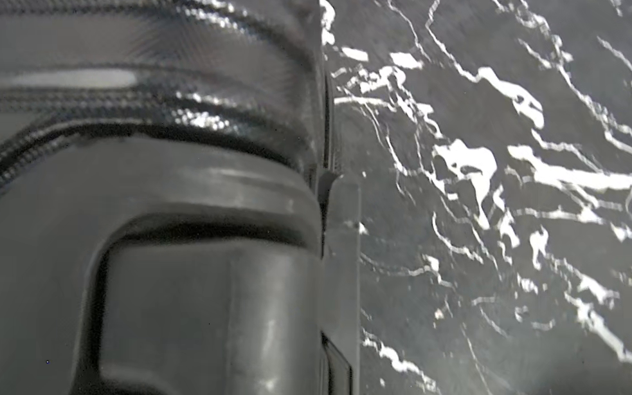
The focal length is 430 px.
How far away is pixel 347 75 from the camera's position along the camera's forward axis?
0.311 meters

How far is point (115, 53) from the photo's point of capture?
67 millimetres

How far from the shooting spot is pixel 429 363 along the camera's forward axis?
0.273m

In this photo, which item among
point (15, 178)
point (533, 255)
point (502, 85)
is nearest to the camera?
point (15, 178)

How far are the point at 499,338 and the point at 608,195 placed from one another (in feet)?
0.350

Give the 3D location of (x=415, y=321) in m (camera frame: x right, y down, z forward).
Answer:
(0.059, 0.073, 0.278)

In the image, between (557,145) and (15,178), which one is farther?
(557,145)

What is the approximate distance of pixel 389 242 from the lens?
0.945 feet

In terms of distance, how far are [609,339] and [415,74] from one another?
0.191 m

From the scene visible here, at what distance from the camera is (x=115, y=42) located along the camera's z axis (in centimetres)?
6.7

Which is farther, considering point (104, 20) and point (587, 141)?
point (587, 141)

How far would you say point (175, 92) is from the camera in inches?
2.64

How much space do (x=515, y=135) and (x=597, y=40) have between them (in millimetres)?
80

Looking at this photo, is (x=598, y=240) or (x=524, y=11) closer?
(x=598, y=240)

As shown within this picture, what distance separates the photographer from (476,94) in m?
0.309

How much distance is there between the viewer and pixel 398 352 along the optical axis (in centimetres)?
27.4

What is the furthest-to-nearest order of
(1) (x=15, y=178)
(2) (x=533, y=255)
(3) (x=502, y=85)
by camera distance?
(3) (x=502, y=85) > (2) (x=533, y=255) > (1) (x=15, y=178)

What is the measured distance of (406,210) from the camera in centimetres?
29.3

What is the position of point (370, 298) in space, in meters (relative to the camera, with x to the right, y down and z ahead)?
(0.032, 0.061, 0.281)

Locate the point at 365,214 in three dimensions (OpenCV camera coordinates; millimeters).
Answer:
(30, 11, 292)

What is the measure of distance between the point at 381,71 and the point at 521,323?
174 millimetres

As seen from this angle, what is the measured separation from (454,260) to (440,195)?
0.131 feet
